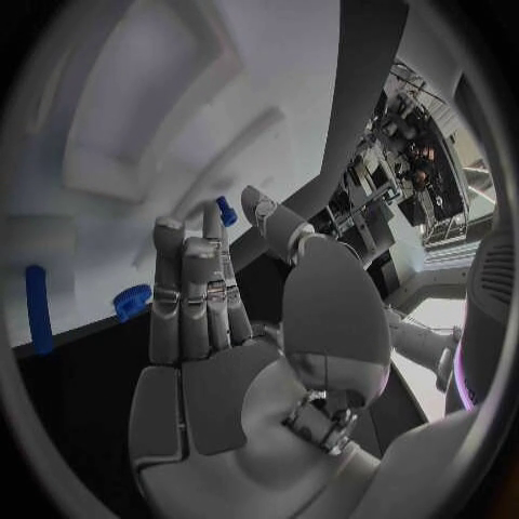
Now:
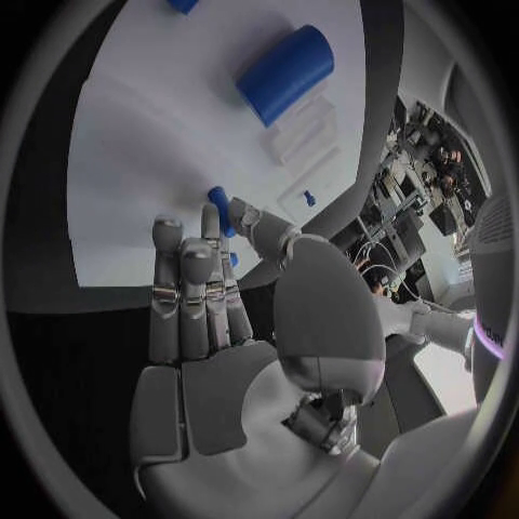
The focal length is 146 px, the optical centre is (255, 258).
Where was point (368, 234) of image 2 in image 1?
[335, 221]
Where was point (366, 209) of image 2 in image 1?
[334, 196]
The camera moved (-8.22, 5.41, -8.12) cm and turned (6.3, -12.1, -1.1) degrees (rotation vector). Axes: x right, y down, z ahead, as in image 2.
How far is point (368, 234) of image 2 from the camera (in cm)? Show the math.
Match in image 1: (335, 221)
Lens distortion: too large to triangulate
Estimated depth ≈ 103.5 cm
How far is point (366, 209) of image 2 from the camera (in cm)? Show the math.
Match in image 1: (334, 196)
Lens distortion: too large to triangulate
Estimated depth ≈ 108.6 cm
